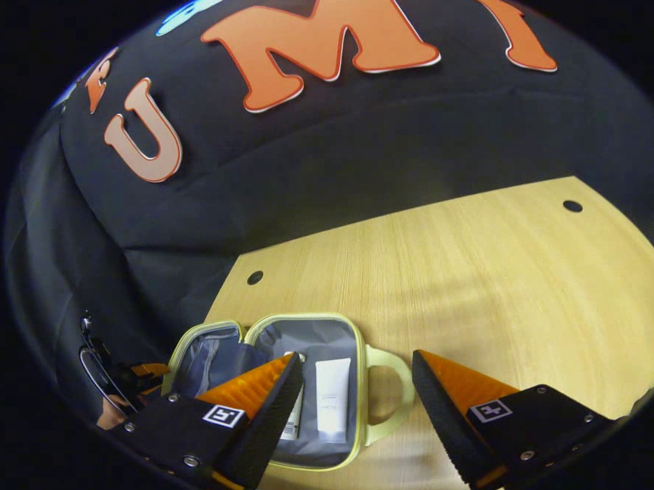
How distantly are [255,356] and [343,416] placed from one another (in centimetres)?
18.7

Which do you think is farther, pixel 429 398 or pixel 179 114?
pixel 179 114

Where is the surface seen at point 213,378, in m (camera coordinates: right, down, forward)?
(-0.227, 0.286, 0.350)

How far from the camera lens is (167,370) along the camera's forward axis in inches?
13.96

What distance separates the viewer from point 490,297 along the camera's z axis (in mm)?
313

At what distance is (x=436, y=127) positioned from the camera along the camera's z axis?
0.378m

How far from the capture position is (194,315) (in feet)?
2.525

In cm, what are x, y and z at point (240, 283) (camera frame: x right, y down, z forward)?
(-25.0, 12.3, 64.2)

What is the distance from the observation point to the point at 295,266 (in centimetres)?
60.1

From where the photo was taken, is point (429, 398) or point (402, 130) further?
point (402, 130)

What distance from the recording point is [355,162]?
47.0 cm

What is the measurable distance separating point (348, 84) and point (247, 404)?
0.483 m

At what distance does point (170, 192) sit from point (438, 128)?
0.676m

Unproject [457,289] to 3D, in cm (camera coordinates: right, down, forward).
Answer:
(22.3, 8.7, 35.7)

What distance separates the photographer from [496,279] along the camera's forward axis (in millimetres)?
332

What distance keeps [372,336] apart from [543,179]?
2.074 feet

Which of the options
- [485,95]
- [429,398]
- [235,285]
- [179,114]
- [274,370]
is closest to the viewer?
[429,398]

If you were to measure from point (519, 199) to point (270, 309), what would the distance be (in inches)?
26.75

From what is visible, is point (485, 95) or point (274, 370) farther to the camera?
point (485, 95)

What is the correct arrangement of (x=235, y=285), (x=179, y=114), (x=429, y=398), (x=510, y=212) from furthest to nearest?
(x=235, y=285)
(x=510, y=212)
(x=179, y=114)
(x=429, y=398)

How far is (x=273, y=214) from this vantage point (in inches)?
23.64

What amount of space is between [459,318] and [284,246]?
1.711 feet

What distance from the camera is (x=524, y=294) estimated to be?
282 millimetres
